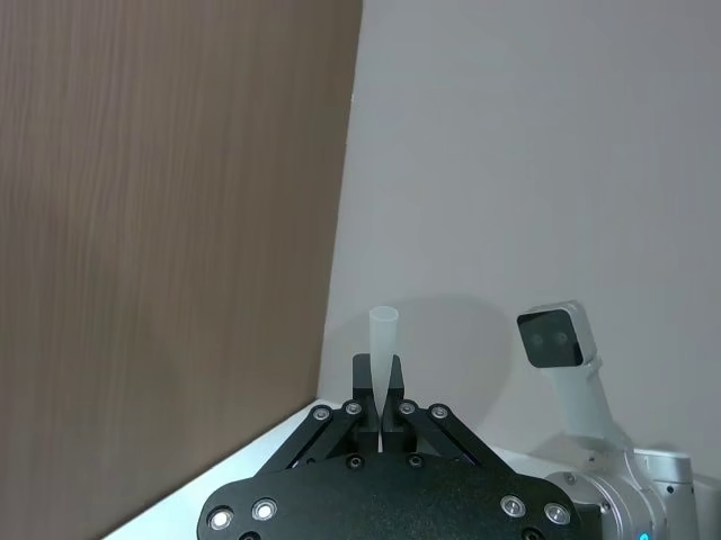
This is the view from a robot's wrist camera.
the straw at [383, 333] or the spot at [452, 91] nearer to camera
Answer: I'd say the straw at [383, 333].
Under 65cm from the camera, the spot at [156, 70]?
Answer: Yes.
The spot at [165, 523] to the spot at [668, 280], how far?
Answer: 69.8cm
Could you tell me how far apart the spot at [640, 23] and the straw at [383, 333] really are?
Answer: I get 69.3cm.
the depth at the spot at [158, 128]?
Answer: Its depth is about 40.2cm.
